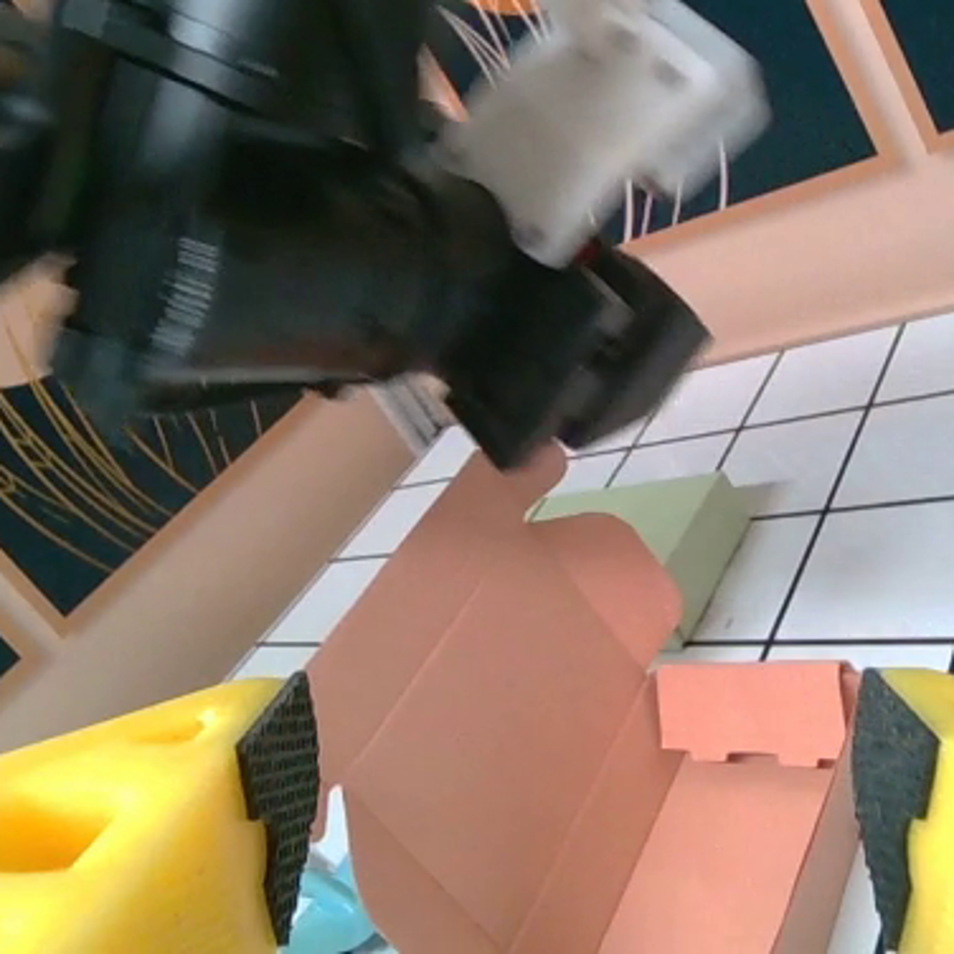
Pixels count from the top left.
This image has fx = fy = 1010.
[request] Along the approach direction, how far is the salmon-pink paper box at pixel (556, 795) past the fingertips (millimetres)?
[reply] 214 mm
